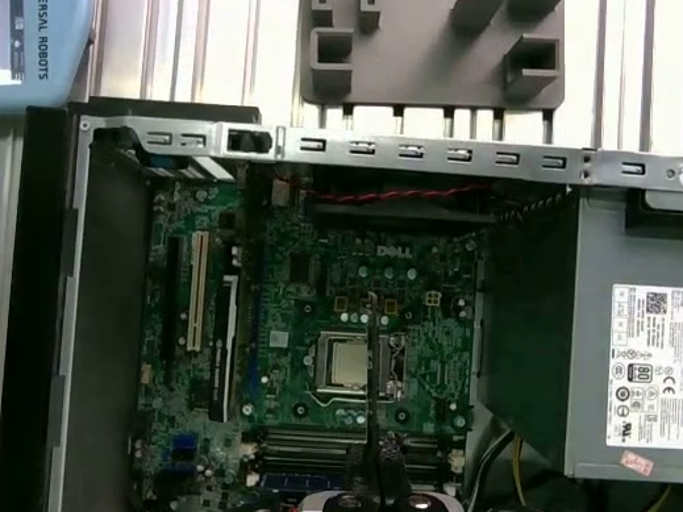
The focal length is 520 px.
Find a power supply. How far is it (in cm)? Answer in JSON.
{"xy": [640, 359], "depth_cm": 24.9}
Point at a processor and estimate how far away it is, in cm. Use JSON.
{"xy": [346, 362], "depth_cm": 38.1}
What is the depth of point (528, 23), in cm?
40.6
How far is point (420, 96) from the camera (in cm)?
40.3
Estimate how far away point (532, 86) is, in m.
0.382
